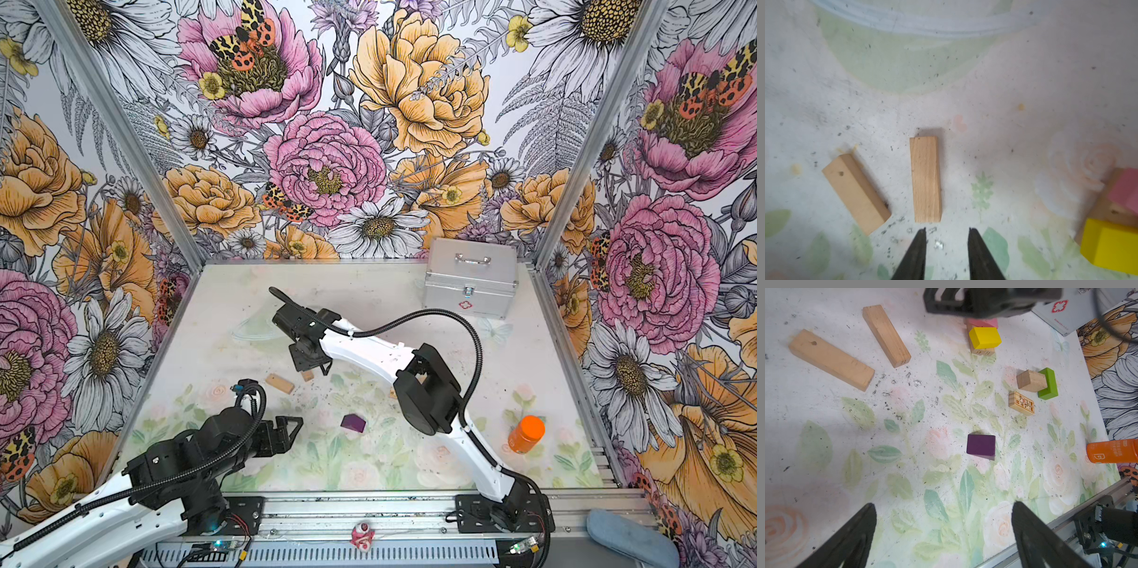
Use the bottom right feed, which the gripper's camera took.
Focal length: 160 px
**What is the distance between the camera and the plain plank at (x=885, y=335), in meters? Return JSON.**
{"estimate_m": 0.20}

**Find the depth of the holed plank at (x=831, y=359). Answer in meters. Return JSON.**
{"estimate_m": 0.16}

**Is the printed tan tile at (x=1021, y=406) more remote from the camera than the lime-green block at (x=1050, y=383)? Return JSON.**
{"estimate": false}

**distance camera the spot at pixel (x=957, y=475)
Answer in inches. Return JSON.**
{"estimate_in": 9}

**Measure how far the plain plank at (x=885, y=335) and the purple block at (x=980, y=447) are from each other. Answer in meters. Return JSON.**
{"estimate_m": 0.19}

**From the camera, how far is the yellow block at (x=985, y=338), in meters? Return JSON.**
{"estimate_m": 0.28}

